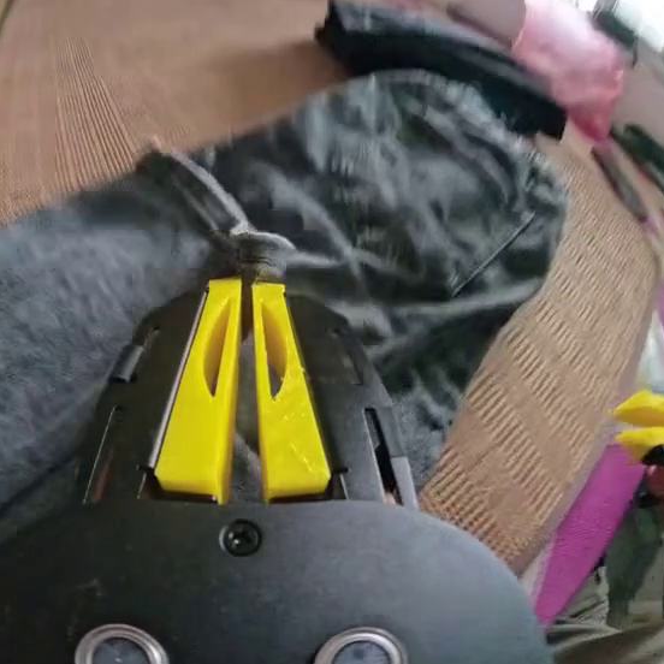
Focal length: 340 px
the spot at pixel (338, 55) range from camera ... 538 mm
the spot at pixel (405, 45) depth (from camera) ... 536 mm
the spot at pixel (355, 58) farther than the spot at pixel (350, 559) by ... 483 mm
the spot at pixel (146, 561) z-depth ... 45 mm
